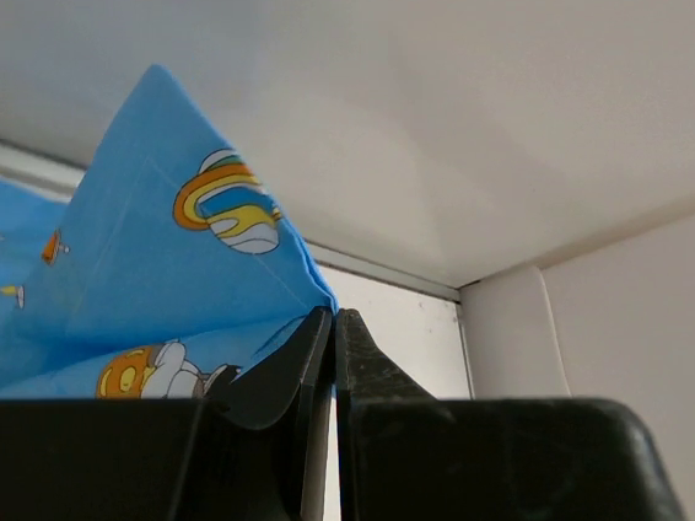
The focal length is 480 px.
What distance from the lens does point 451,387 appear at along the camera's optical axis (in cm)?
78.1

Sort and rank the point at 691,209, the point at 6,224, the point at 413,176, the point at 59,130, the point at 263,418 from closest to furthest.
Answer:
the point at 263,418 → the point at 6,224 → the point at 59,130 → the point at 413,176 → the point at 691,209

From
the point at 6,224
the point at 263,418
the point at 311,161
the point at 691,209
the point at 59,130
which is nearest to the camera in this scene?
the point at 263,418

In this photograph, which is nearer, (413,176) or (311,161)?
(311,161)

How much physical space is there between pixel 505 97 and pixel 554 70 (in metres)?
0.045

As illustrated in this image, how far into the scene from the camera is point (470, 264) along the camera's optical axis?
82.6 cm

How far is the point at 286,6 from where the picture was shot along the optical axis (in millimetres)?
320

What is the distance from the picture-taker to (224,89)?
0.386 meters

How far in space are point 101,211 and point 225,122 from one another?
0.796 feet

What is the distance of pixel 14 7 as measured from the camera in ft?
0.996

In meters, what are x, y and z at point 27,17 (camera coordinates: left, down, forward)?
(0.207, -0.157, 0.311)

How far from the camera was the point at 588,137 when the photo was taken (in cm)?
49.5

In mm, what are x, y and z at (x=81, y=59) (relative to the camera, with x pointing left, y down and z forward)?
(191, -144, 345)

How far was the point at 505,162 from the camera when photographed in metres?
0.529

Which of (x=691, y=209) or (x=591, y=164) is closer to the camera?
(x=591, y=164)

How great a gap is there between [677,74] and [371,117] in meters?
0.272

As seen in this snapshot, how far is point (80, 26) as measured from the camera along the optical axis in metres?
0.320

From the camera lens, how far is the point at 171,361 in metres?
0.168

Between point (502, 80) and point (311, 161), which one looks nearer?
point (502, 80)

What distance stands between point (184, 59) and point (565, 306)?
27.60 inches

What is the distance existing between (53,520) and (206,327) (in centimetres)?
14.9

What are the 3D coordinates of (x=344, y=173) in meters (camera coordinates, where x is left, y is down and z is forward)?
(0.003, -0.094, 0.521)

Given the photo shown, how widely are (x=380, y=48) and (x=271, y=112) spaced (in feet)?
0.365
